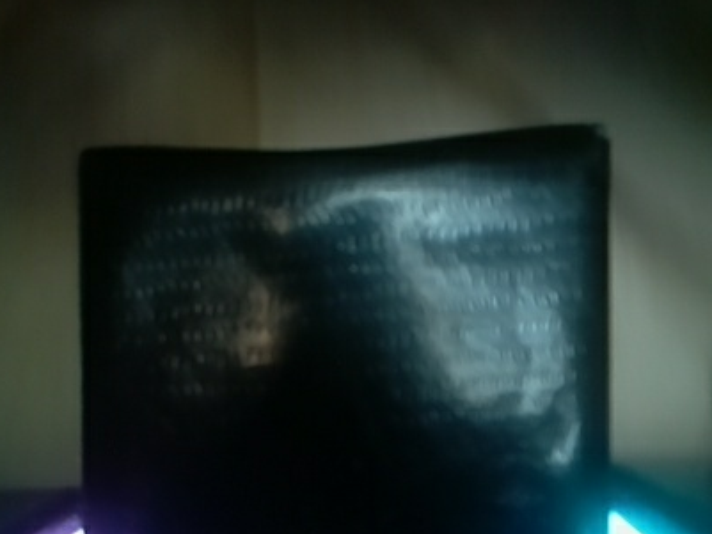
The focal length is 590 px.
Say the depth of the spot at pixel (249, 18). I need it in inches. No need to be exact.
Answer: 4in
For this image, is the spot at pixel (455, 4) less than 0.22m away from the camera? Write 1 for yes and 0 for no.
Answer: 1
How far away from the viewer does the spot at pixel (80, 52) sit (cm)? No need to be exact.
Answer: 9cm
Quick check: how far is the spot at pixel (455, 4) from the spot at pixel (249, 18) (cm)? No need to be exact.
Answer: 3cm
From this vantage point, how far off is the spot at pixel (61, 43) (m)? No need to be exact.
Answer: 0.09m
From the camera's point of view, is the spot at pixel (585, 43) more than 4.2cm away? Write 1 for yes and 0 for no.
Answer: 1
